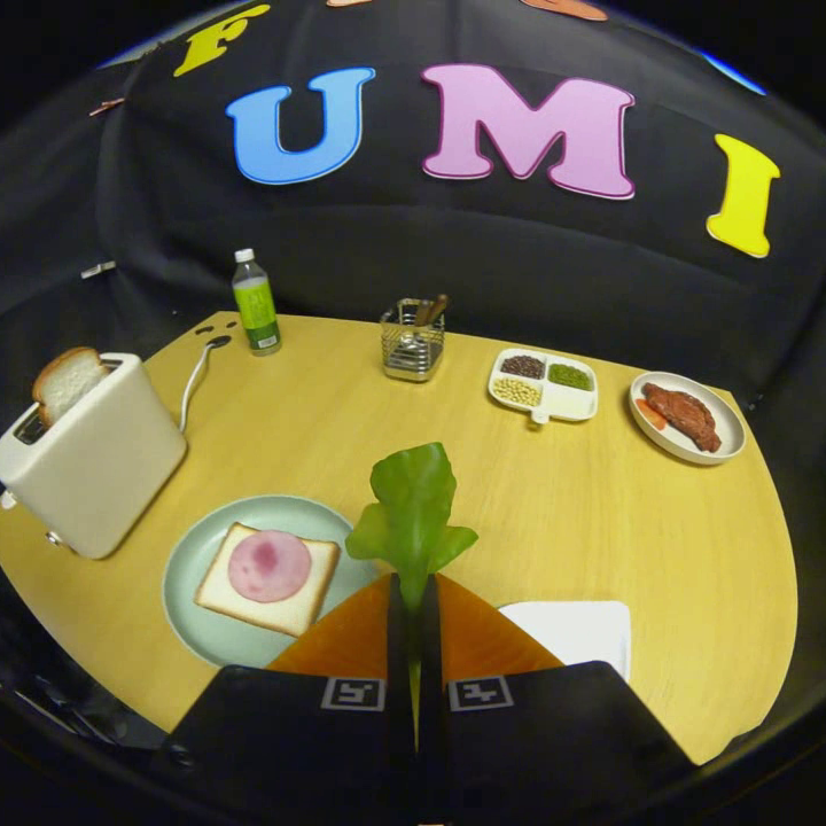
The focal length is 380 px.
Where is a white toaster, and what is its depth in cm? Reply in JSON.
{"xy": [99, 465], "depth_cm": 27.3}
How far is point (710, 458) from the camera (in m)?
0.381
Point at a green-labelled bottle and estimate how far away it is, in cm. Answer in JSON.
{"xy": [256, 303], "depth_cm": 56.2}
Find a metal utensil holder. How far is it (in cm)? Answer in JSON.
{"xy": [411, 340], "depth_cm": 52.7}
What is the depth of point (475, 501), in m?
0.389
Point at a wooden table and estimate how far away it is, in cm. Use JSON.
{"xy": [649, 539], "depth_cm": 33.0}
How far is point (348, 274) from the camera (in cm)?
69.8
